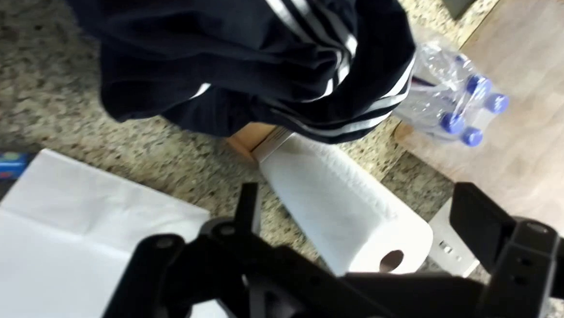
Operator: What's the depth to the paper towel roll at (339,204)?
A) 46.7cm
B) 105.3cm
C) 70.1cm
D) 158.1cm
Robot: A
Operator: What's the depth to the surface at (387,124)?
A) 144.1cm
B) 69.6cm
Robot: B
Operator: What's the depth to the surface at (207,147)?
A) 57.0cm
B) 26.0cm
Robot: A
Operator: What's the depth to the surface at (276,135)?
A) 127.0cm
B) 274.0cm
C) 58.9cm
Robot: C
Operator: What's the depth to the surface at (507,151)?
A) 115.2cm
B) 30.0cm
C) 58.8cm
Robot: C
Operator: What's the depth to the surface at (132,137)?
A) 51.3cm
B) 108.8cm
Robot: A
